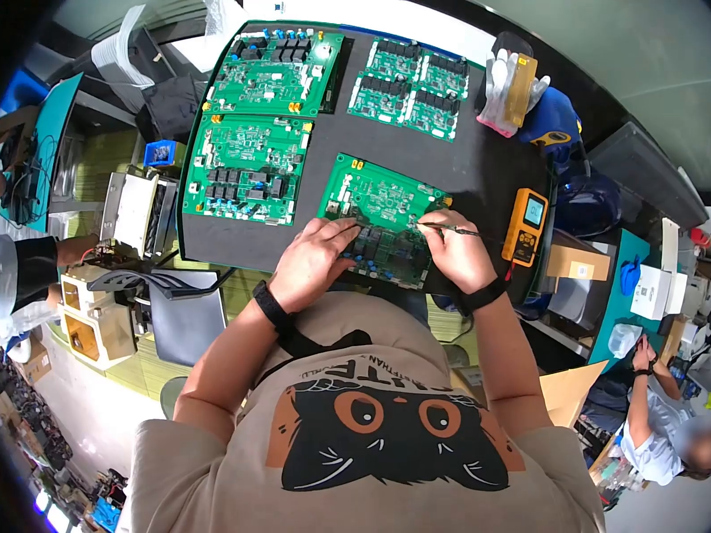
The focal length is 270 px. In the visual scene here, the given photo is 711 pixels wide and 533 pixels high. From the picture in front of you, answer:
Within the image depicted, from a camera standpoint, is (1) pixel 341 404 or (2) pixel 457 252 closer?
(1) pixel 341 404

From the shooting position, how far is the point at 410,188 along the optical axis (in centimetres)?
42.4

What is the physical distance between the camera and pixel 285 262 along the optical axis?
345mm

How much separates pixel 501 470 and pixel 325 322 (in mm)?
270

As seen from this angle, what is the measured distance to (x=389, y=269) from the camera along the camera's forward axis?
0.45 metres

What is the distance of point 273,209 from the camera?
16.21 inches

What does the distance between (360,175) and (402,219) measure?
0.319ft

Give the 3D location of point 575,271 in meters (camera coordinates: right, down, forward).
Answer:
(0.605, 0.012, 0.576)

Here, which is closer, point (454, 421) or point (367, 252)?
point (454, 421)

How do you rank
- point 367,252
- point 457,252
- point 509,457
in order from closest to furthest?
point 509,457, point 457,252, point 367,252

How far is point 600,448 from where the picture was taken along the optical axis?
110.3cm

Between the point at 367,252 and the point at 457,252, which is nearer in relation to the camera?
the point at 457,252

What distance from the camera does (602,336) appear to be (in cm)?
66.5

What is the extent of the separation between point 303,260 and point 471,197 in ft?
1.04

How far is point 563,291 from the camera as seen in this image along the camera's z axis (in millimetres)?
1018

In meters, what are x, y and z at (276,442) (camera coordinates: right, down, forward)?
(-0.061, 0.126, 0.163)

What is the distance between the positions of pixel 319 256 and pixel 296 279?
3.9 centimetres

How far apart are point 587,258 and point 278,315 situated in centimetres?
80.8

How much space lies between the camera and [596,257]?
0.58 m

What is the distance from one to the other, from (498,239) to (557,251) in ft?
0.85

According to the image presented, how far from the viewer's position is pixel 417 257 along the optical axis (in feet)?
1.45

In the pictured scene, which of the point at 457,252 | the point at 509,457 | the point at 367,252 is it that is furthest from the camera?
the point at 367,252

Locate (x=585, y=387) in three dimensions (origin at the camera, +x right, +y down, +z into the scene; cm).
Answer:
(71.8, 38.8, 56.7)
